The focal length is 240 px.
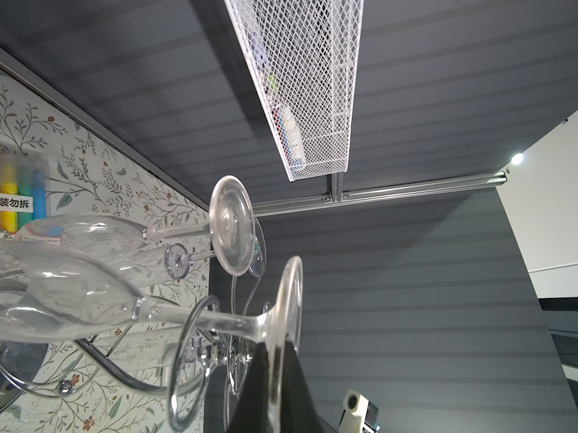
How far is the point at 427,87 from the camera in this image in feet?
1.484

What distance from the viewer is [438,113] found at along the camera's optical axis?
1.691 ft

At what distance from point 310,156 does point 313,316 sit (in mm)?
530

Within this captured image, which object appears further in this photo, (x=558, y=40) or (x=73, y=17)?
(x=558, y=40)

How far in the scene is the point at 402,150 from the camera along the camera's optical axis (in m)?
0.635

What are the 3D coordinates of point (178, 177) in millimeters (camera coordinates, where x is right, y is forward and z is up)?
(-325, 690, 106)

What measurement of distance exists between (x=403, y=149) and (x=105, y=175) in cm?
67.1

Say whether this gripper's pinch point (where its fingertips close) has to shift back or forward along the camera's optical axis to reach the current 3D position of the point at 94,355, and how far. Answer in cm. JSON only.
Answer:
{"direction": "forward", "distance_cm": 12.7}

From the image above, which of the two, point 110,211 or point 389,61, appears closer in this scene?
point 389,61

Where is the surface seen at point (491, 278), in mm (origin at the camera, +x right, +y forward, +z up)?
(566, 722, -164)

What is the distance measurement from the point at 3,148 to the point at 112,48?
194mm

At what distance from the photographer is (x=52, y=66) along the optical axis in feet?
1.161

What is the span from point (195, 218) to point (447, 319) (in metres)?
0.785

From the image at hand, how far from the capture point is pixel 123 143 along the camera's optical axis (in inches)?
19.91

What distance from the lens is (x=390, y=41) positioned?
14.46 inches

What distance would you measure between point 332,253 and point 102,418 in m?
0.664

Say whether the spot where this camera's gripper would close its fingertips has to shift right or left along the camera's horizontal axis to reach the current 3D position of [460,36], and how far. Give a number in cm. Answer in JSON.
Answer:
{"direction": "right", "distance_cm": 25.4}

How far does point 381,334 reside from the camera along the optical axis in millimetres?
726

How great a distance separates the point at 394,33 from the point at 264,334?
41.8 cm

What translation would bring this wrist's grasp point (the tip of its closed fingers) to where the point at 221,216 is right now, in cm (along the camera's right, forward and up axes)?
(-4.0, 7.5, 5.1)

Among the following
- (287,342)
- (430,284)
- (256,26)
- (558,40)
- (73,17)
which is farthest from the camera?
(430,284)

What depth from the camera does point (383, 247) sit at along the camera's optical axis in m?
0.799

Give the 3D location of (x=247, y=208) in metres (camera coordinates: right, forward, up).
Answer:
(-0.036, 0.205, 0.006)

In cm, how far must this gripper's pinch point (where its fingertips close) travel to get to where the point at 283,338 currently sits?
1.1

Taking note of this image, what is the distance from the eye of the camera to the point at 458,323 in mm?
702

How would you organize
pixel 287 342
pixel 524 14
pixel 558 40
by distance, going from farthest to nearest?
pixel 558 40
pixel 524 14
pixel 287 342

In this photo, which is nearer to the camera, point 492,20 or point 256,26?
point 256,26
